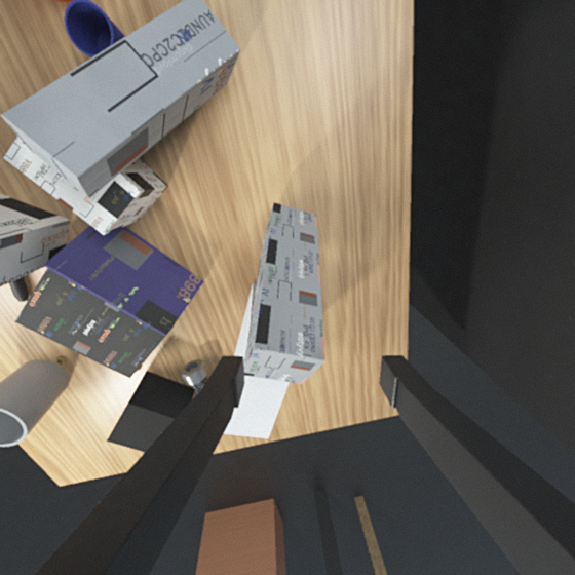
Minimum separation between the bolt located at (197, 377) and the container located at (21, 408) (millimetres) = 148
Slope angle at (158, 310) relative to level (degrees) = 49
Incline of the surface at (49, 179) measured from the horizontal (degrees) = 0
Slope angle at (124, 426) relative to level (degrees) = 0
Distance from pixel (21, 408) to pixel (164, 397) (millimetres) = 139
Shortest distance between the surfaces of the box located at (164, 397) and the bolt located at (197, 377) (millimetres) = 8
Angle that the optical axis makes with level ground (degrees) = 65
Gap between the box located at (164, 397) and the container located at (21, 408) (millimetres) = 75
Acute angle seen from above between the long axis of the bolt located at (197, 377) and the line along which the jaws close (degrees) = 76
